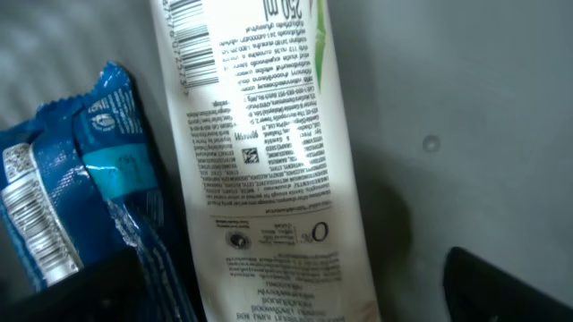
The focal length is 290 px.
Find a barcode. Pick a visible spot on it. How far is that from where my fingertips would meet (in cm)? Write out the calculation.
Where the fingertips would meet: at (284, 264), depth ≈ 9.5 cm
Barcode: at (30, 211), depth ≈ 9.7 cm
Forward = object depth − fingertip depth = 9.7 − 9.5 = 0.2 cm
Right of the fingertips ≈ -8.5 cm
Down from the fingertips ≈ -1.7 cm
Straight-line distance = √(forward² + right² + down²) = √(0.2² + (-8.5)² + (-1.7)²) = 8.7 cm
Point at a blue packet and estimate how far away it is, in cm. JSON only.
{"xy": [84, 209], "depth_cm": 9.8}
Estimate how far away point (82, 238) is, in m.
0.10
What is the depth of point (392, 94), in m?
0.12
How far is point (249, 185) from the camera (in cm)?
8.5
